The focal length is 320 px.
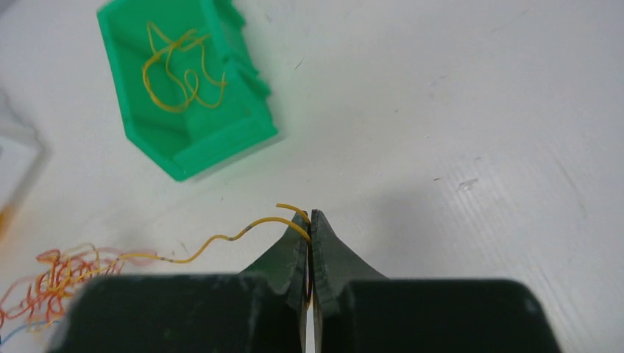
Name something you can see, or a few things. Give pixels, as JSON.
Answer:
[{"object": "yellow cable", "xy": [221, 238]}]

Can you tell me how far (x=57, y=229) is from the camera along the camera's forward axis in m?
0.417

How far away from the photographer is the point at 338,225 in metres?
0.295

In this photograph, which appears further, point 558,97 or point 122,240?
point 122,240

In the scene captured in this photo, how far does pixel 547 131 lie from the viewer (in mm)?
249

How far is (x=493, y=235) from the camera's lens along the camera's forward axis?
0.254 m

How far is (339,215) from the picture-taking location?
0.296 meters

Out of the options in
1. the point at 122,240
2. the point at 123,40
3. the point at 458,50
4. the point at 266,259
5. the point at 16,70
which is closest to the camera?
the point at 266,259

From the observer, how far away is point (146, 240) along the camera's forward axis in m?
0.367

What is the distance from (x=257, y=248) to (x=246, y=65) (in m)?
0.175

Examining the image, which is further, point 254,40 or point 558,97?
point 254,40

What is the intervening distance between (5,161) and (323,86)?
41.4 centimetres

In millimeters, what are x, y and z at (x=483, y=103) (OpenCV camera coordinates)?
(143, -64, 266)

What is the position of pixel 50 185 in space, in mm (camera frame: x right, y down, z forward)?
(-358, 9, 429)

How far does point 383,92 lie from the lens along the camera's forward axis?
0.294 m

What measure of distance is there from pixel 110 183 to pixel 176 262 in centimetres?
14.2

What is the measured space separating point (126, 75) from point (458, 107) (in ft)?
1.008

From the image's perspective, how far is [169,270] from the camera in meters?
0.352
